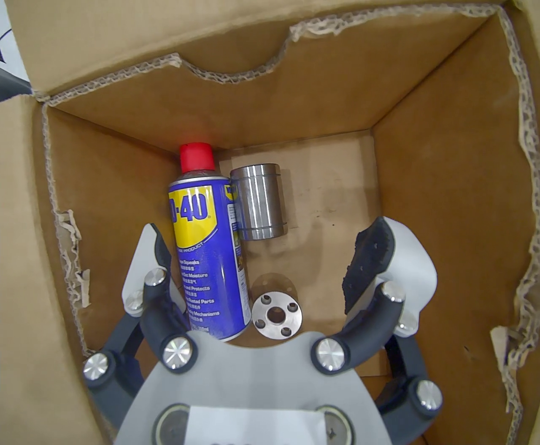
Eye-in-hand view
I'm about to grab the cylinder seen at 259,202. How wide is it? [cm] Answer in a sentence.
To fit around the cylinder seen at 259,202, the fingers should spread 4.5 centimetres.

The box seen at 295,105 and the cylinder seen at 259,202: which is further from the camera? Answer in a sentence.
Between the cylinder seen at 259,202 and the box seen at 295,105, the one that lies farther from the camera is the cylinder.

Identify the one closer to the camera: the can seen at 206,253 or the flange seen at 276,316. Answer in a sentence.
The nearer to the camera, of the can seen at 206,253 and the flange seen at 276,316, is the can.

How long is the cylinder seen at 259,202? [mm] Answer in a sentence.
The physical length of the cylinder seen at 259,202 comes to roughly 69 millimetres.

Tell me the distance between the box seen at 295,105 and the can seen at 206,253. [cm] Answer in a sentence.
The direct distance between the box seen at 295,105 and the can seen at 206,253 works out to 14.0 centimetres.

